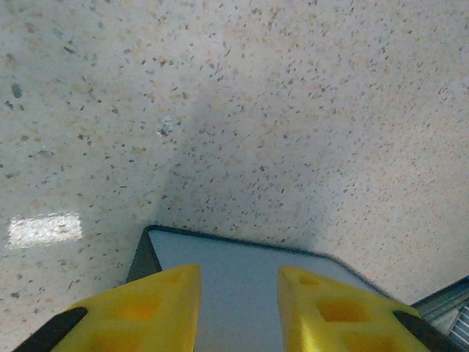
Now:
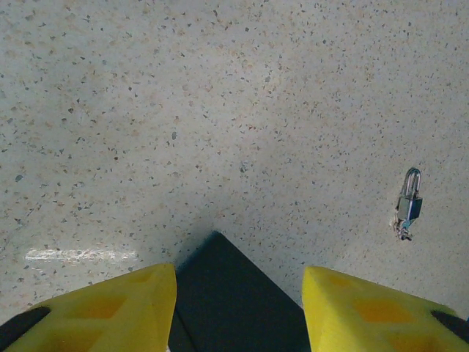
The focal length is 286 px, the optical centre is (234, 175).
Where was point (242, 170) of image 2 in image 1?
[165, 133]
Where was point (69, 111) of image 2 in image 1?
out of view
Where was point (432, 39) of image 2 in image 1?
out of view
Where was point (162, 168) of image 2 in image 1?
[14, 147]
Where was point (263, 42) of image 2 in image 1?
out of view
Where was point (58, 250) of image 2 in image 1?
out of view
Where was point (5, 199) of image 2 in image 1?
out of view
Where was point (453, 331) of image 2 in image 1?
on the gripper
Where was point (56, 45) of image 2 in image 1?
out of view
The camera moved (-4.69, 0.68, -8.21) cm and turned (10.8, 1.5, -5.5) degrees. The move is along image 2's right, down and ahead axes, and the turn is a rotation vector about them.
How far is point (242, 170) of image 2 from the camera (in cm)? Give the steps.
In image 1: (165, 133)
Lens distortion: small
Corrected for the turn = (165, 133) rotated by (-10.8, -1.5, 5.5) degrees = (160, 180)
Disparity in x = 160 - 242 = -82 px
Pixels from centre = 160 - 234 = -74 px
Depth = (focal length * move right - pixels from centre * move ahead) / disparity = (286 * (-4.69) - (-74) * (-8.21)) / (-82) = (-1341.34 - 607.54) / (-82) = -1948.88 / (-82) = 23.8 cm
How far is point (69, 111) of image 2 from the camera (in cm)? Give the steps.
In image 1: out of view, so can't triangulate
Depth by eye ~ 16.7 cm
